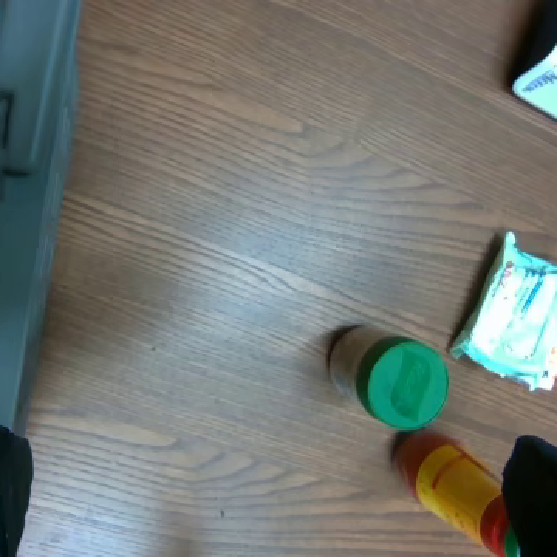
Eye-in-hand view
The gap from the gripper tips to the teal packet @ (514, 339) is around 41 cm.
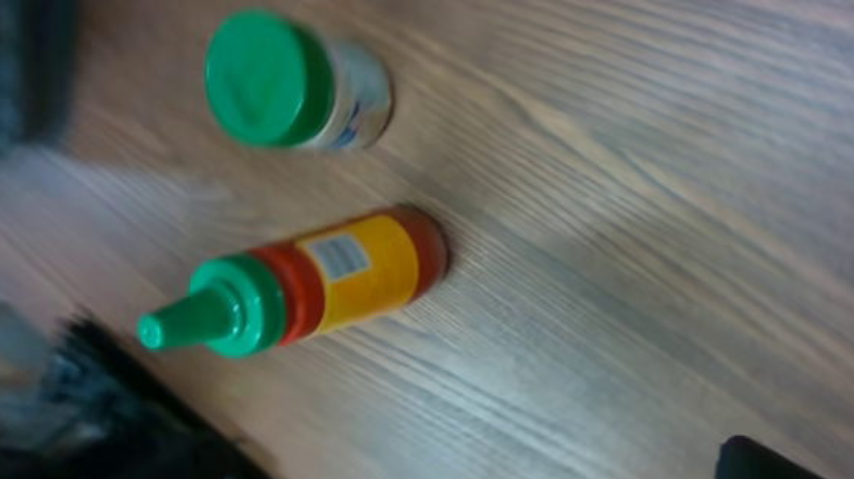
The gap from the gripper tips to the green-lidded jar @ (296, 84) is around 22 cm.
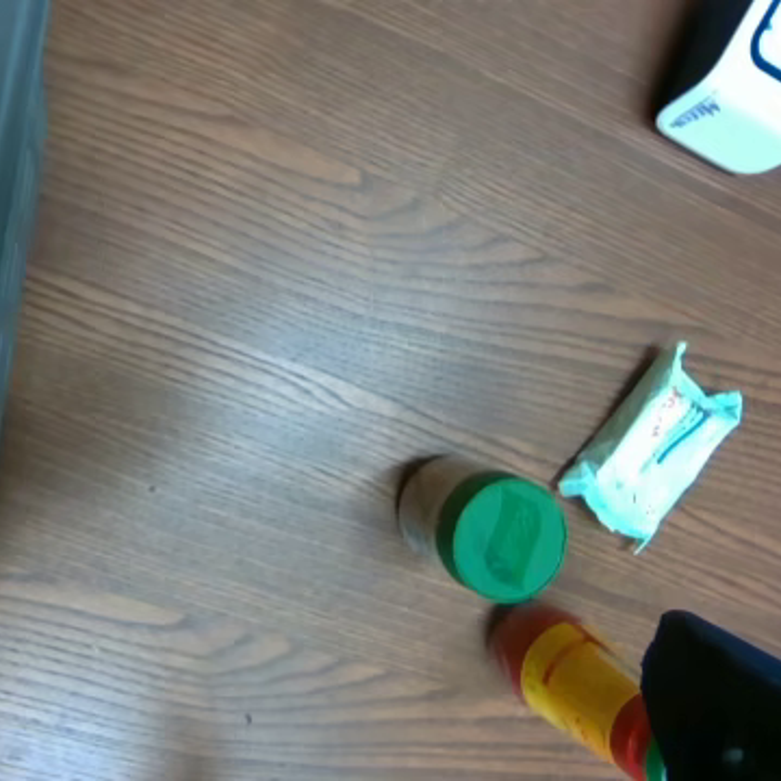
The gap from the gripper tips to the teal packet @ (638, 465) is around 41 cm.
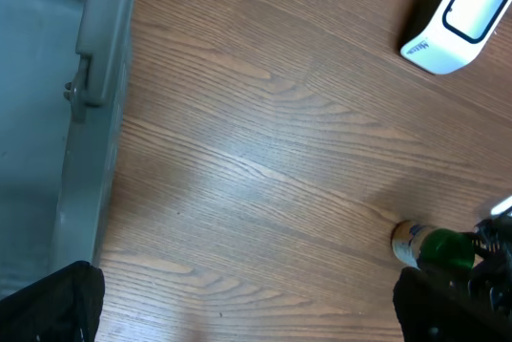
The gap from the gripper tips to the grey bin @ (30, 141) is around 37 cm.
